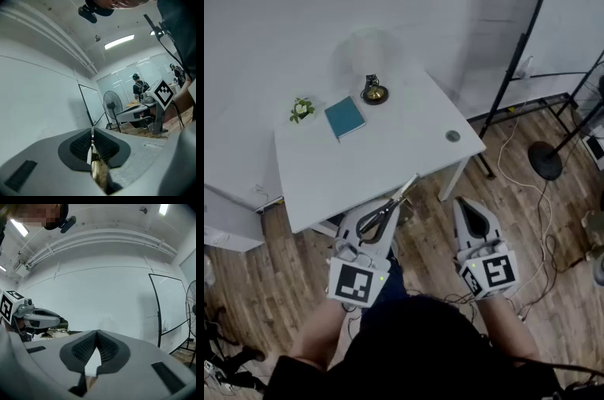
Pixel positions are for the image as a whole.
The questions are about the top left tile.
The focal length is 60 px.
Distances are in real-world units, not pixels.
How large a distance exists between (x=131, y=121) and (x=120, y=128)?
7.989 feet

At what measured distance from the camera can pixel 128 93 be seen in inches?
101.42

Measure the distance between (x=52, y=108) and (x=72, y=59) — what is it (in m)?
2.288

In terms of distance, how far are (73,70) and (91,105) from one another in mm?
1430

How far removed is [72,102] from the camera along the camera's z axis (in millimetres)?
1189

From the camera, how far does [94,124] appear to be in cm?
108.0

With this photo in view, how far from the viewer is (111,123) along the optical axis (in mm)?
2760

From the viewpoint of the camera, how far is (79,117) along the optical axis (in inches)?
48.14

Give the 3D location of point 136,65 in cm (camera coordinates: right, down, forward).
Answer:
(197.4, -163.0, 244.8)

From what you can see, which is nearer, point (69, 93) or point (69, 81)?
point (69, 93)

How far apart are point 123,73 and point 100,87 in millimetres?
1375

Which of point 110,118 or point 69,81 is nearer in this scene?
point 69,81

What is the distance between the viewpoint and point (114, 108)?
1517mm

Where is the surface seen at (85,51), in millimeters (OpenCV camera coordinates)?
(-534, -2165, 2184)

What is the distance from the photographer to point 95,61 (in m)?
2.995

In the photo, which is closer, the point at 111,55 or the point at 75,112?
the point at 75,112

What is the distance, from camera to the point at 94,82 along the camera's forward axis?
10.005ft
